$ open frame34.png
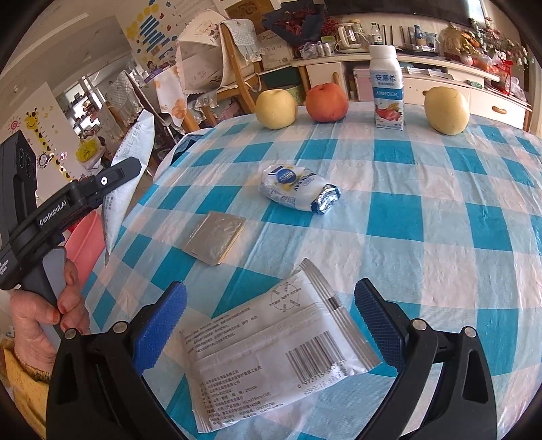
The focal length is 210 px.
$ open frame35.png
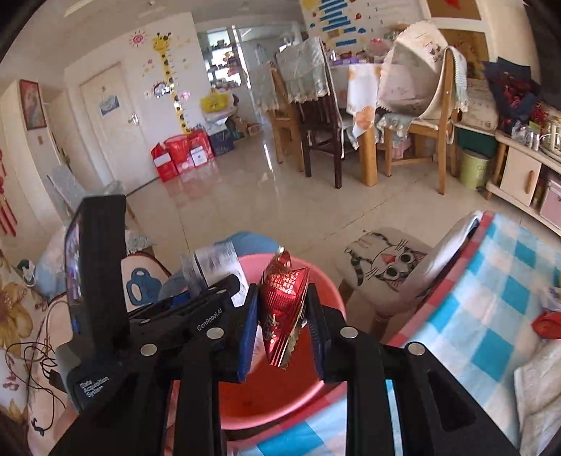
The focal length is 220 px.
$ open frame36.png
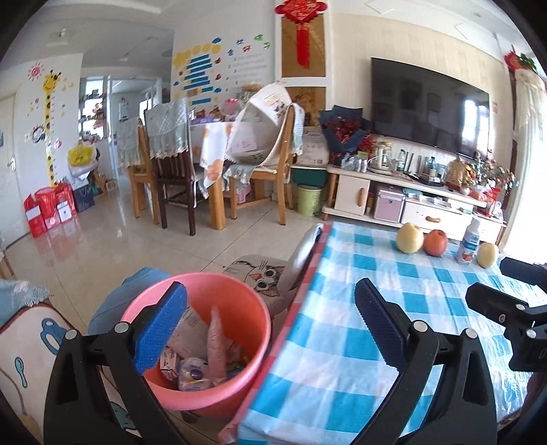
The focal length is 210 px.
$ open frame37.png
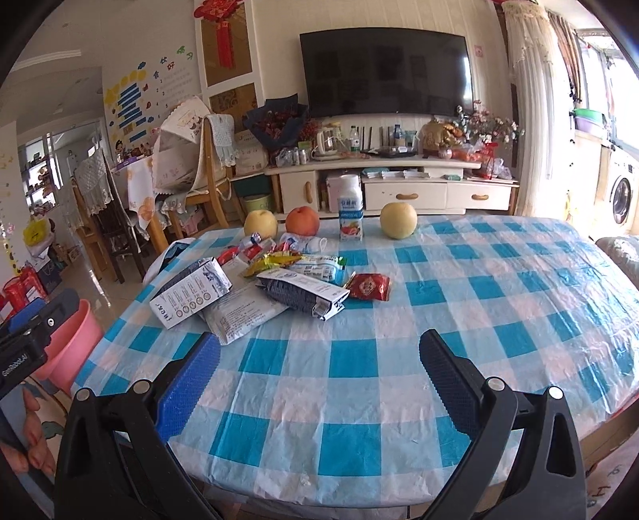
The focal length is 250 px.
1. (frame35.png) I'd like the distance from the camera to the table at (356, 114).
It's about 107.5 centimeters away.
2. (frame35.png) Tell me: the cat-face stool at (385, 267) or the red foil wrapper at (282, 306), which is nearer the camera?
The red foil wrapper.
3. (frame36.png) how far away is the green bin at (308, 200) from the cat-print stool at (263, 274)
Close to 114.9 centimeters.
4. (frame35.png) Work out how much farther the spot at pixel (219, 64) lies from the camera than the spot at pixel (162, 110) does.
By about 68.8 centimeters.
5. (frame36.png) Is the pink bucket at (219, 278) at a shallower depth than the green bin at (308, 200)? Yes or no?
Yes.
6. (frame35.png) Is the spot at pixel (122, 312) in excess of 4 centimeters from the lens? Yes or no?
Yes.
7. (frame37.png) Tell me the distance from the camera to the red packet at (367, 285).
35.3 centimeters from the camera.
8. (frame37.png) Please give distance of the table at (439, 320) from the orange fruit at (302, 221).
They're about 34.9 centimeters apart.
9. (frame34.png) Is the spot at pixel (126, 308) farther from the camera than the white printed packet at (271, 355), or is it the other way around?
The spot at pixel (126, 308) sits farther back.
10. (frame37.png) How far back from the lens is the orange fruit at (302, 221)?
Roughly 53.1 centimeters.
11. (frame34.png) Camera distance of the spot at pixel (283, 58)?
Maybe 118.4 centimeters.
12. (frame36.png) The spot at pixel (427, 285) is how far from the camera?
Depth: 35.5 centimeters.
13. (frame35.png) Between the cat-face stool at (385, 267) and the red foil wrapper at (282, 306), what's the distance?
Around 50.0 centimeters.
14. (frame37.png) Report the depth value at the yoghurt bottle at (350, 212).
Looks like 49.1 centimeters.
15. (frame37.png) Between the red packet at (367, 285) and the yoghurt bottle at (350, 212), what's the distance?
roughly 19.4 centimeters
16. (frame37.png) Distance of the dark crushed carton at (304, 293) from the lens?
It's roughly 32.3 centimeters from the lens.
